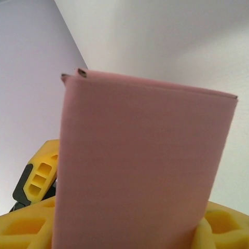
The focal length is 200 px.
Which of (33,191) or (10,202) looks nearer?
(33,191)

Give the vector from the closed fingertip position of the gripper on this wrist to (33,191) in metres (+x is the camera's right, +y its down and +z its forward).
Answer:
(-0.082, 0.027, 0.092)

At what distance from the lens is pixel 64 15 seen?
24.81 inches

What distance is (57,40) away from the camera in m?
0.719

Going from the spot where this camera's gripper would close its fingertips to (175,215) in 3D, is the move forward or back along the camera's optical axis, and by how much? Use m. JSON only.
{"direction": "back", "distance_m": 0.033}

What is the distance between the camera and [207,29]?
0.594ft

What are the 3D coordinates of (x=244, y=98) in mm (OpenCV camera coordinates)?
(105, -23, 182)

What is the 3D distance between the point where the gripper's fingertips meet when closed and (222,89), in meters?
0.161

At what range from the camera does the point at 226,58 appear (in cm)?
17.8

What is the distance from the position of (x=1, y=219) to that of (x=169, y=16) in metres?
0.227

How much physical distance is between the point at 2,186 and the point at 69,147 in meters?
0.804

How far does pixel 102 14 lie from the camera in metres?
0.367

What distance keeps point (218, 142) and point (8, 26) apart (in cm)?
81.6

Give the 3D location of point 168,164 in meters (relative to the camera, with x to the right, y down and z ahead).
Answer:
(0.012, 0.011, 0.056)

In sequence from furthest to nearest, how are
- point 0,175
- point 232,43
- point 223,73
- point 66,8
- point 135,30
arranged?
point 0,175 → point 66,8 → point 135,30 → point 223,73 → point 232,43

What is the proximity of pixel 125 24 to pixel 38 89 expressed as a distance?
0.512 m

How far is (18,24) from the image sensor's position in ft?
2.218

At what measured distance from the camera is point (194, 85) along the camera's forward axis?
0.234m

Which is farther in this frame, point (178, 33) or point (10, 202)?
point (10, 202)

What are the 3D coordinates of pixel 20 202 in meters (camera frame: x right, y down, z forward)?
(-0.101, 0.077, 0.191)

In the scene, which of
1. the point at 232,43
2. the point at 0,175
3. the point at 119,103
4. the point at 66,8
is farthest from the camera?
the point at 0,175

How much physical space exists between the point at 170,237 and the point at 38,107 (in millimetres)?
739

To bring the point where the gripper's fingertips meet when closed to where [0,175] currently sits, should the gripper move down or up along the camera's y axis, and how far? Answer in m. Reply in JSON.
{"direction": "down", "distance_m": 0.148}

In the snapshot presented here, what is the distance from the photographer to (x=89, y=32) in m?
0.487

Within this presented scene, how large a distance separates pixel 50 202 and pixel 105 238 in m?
0.033

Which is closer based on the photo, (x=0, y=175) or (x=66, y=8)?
(x=66, y=8)

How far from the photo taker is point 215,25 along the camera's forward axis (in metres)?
0.172
